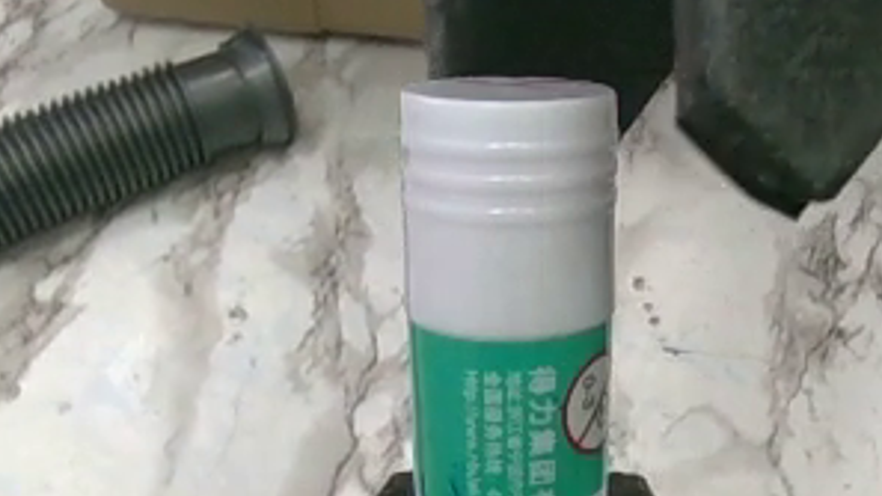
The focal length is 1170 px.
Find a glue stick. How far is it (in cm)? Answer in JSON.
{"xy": [503, 155], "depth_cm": 9.8}
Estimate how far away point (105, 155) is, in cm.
47.2
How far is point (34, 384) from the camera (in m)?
0.45
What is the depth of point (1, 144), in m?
0.46
